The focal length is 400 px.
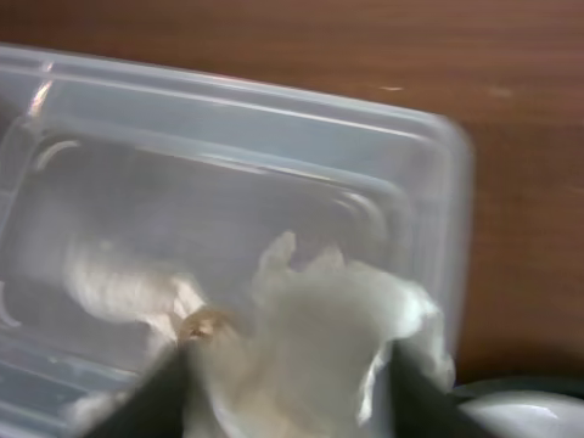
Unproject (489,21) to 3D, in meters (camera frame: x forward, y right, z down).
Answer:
(0.308, 0.155, -0.155)

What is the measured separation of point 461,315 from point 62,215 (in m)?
0.307

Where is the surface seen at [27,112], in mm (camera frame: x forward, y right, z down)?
(303, -205, -82)

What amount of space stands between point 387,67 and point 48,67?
0.777ft

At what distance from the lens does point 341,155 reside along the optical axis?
0.254m

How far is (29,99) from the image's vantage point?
0.943 feet

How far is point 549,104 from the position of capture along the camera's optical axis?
0.289 m

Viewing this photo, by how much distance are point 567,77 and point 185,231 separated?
30.8 cm

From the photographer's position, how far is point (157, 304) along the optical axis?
0.287m

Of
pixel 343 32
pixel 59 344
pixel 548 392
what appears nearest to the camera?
pixel 548 392

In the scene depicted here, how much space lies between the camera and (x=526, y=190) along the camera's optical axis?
279mm

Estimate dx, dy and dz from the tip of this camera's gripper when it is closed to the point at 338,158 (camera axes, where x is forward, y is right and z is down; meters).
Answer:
(0.166, 0.032, -0.074)

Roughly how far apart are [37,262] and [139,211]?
0.089m

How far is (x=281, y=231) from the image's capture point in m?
0.287

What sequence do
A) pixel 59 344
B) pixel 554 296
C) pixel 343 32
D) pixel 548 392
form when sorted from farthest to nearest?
pixel 343 32 → pixel 59 344 → pixel 554 296 → pixel 548 392

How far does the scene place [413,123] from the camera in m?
0.193

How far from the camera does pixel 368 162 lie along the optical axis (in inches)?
10.02

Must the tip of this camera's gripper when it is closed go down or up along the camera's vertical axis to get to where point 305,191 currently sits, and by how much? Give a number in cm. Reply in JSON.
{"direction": "up", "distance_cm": 5.4}

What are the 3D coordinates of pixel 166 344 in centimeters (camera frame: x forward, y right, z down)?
(27.9, -8.9, 8.9)

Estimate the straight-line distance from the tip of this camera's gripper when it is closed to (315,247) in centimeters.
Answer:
18.8

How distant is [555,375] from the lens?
0.826ft

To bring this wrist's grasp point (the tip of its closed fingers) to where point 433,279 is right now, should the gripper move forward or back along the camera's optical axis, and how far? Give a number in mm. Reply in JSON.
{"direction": "forward", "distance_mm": 172}

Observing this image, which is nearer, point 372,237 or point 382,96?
point 372,237

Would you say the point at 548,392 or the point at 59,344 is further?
the point at 59,344

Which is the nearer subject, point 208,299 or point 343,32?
point 208,299

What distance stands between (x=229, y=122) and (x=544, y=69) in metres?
0.239

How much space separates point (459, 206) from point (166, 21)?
28.8 centimetres
